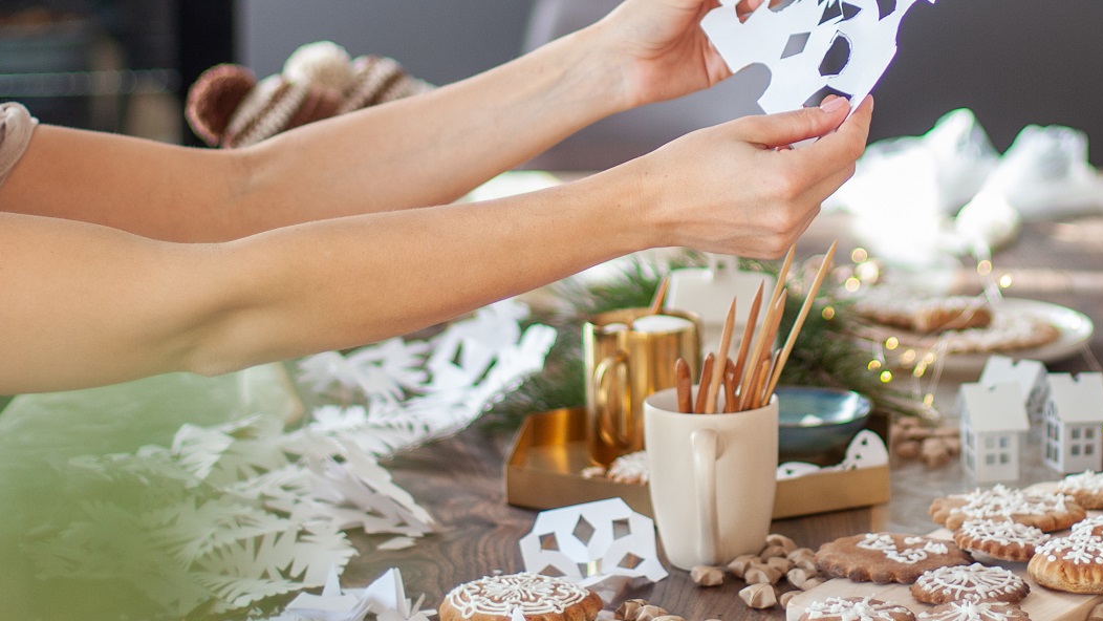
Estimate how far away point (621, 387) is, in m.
1.28
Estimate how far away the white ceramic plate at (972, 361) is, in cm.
154.2
